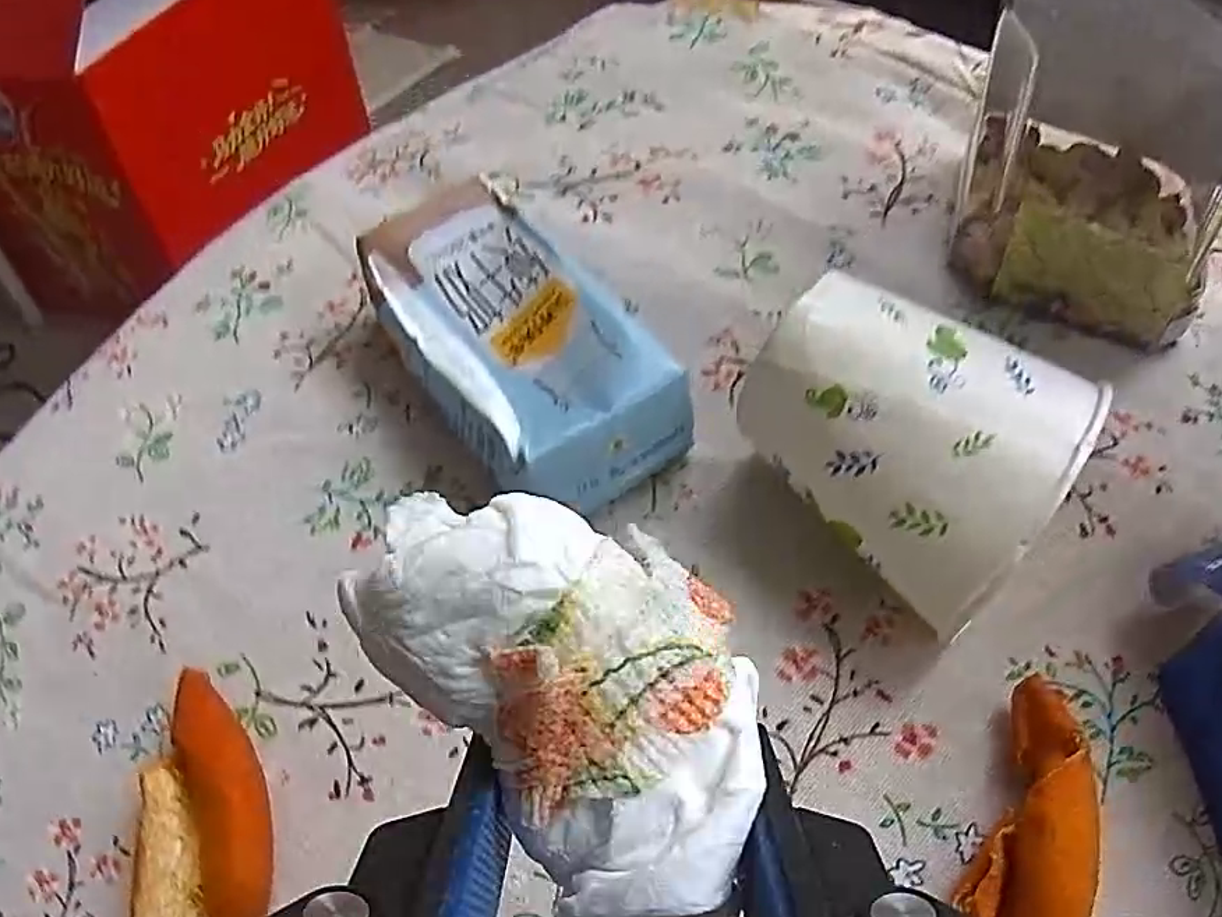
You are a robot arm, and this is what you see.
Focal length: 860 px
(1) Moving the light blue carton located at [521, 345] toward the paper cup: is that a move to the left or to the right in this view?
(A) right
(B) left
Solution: A
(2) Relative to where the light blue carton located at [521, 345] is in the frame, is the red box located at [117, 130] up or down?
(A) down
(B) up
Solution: B
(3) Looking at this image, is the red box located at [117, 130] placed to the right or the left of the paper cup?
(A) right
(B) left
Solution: B
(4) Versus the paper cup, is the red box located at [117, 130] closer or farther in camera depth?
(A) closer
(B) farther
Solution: B
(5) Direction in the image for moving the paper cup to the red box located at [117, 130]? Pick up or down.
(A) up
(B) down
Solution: A
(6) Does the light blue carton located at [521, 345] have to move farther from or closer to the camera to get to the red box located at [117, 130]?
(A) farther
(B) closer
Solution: A
